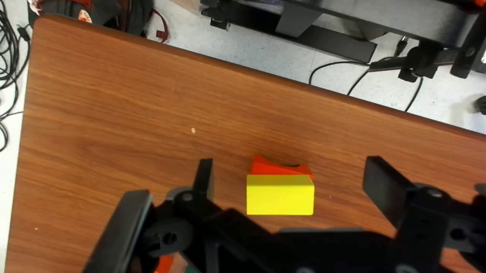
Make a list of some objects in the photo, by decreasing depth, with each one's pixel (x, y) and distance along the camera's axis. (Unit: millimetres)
1. black cable: [401, 44], 942 mm
2. red block: [260, 165], 277 mm
3. yellow block: [286, 194], 249 mm

